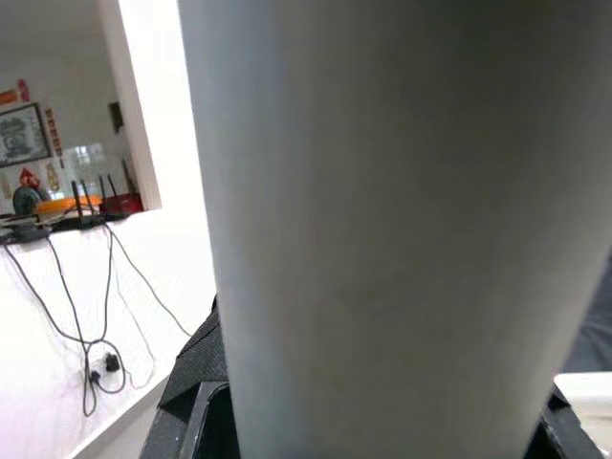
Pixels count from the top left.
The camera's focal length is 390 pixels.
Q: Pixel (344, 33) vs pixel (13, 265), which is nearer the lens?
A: pixel (344, 33)
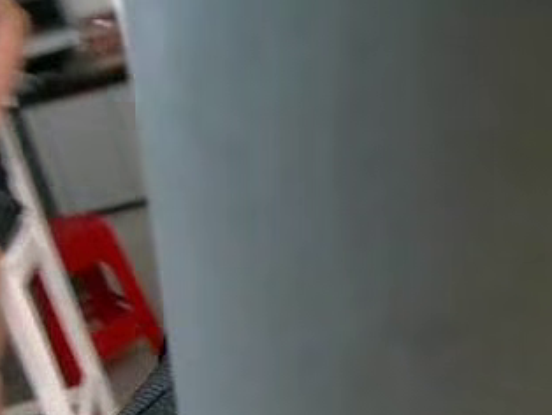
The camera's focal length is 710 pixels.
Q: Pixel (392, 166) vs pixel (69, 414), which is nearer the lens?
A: pixel (392, 166)
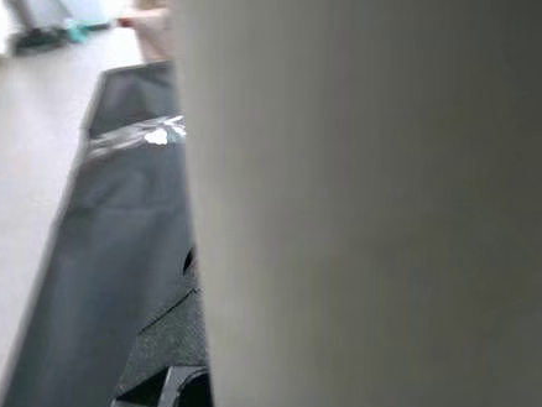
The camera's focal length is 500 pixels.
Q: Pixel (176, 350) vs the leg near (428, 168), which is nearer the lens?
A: the leg near (428, 168)
